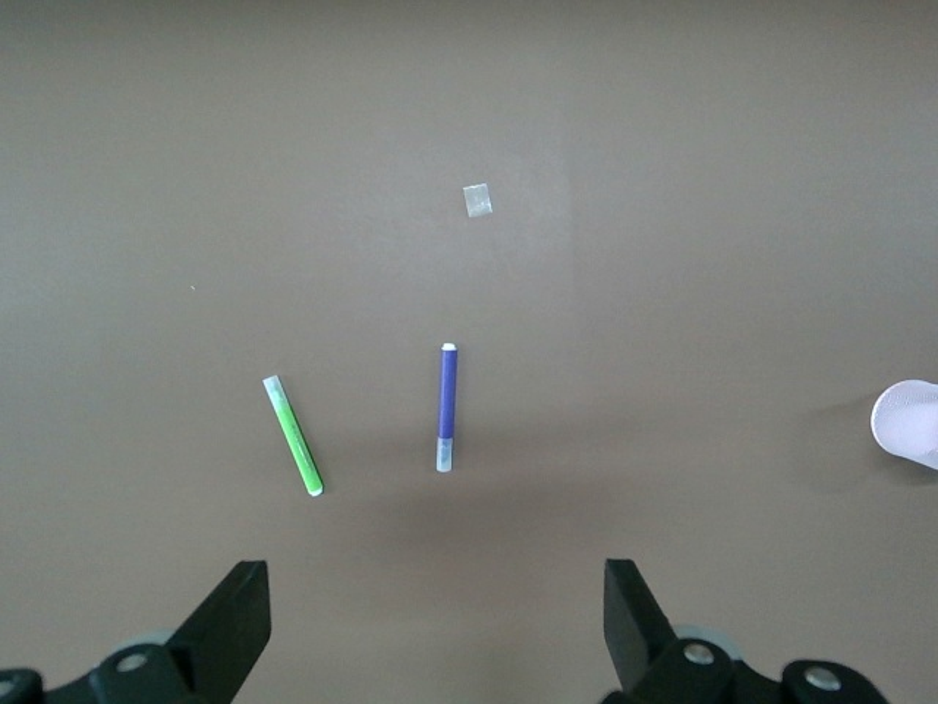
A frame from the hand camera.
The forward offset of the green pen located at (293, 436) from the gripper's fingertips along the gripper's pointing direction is 0.406 m.
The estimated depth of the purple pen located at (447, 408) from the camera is 0.580 m.
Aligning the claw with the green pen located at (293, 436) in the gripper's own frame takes 0.172 m left and 0.052 m down.
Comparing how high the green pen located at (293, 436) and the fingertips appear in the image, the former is higher.
